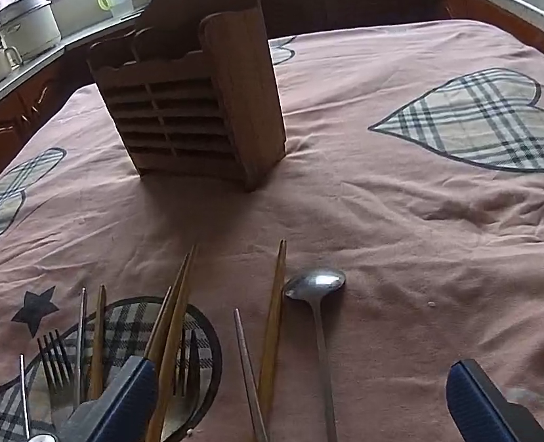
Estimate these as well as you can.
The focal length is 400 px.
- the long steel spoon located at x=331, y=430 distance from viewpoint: 161 mm
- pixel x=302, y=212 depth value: 278 mm
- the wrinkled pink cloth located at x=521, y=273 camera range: 183 mm
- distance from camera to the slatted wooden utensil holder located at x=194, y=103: 290 mm
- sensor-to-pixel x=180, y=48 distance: 302 mm
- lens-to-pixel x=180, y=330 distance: 225 mm
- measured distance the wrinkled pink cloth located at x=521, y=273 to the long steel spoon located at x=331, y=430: 127 mm
